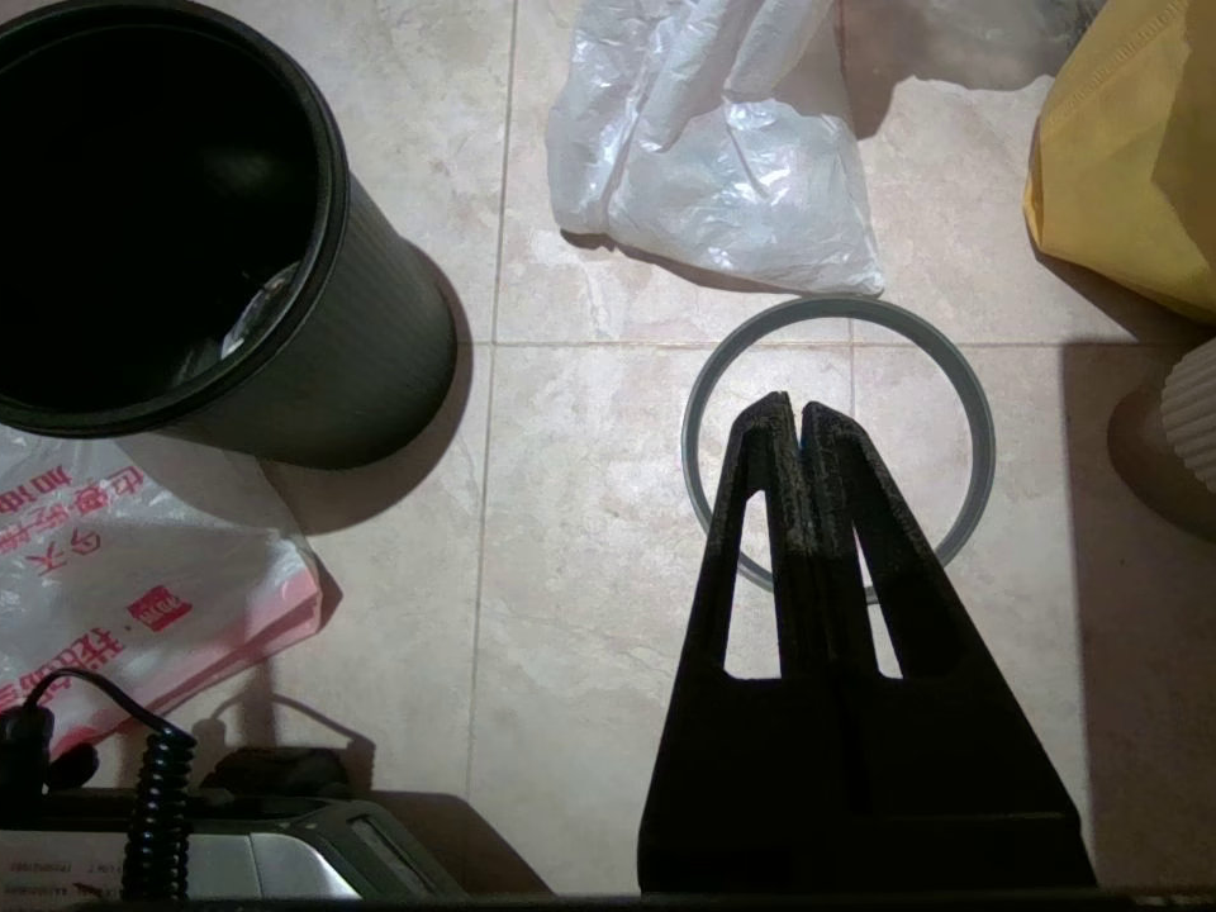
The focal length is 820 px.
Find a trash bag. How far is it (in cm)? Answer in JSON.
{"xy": [699, 137], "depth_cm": 60.4}
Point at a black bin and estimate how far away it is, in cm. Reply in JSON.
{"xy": [176, 286], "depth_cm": 58.4}
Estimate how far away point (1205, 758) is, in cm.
63.2
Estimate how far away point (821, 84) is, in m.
0.68
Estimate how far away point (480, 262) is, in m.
0.70
